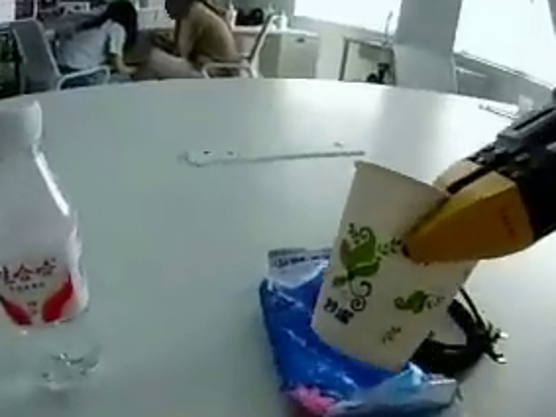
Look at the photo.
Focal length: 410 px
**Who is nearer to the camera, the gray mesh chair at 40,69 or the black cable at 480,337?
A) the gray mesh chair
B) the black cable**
B)

